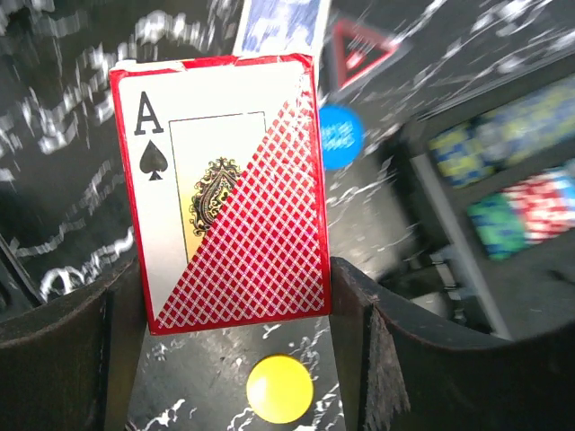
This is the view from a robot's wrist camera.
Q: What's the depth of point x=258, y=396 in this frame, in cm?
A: Around 29.2 centimetres.
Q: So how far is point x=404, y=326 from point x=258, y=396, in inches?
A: About 9.9 inches, straight-line.
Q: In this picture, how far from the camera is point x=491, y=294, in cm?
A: Point x=491, y=294 sits about 25.7 centimetres away.
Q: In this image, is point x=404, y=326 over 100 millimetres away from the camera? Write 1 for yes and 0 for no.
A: 0
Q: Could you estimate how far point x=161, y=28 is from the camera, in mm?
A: Estimated at 320 millimetres.
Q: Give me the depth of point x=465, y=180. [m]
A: I'd estimate 0.259 metres.
